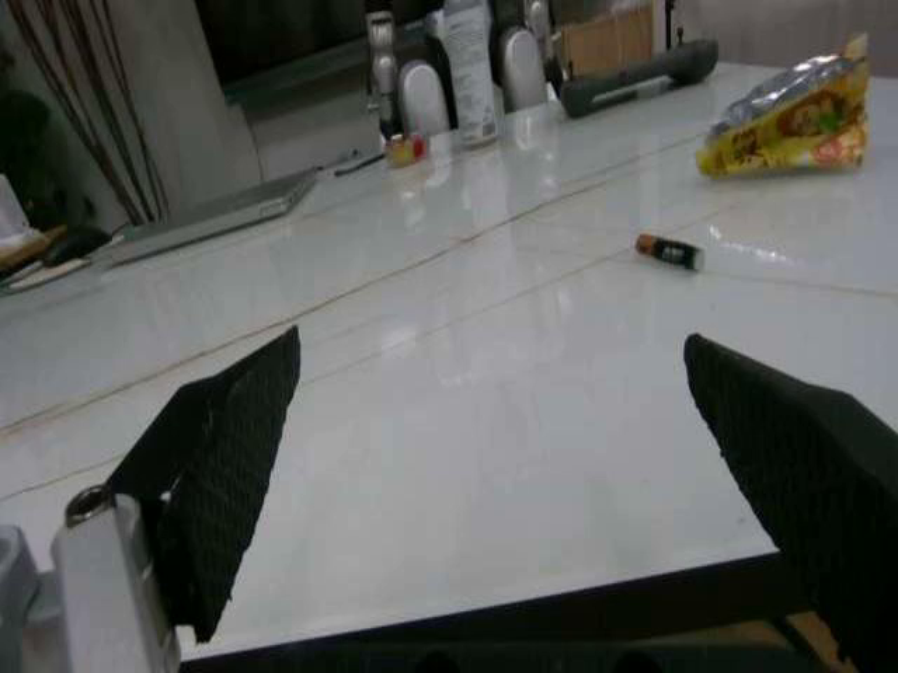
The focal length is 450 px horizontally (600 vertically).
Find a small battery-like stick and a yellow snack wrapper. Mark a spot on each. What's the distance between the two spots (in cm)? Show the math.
Small battery-like stick: pixel (667, 253), depth ≈ 27.4 cm
Yellow snack wrapper: pixel (786, 126), depth ≈ 33.5 cm
Offset across the image ≈ 14.5 cm
Depth offset = 33.5 - 27.4 = 6.1 cm
Total distance = √(offset across the image² + depth offset²) = √(14.5² + 6.1²) = 15.7 cm
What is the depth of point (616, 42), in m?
1.975
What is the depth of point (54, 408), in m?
0.350
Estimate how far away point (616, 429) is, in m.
0.190
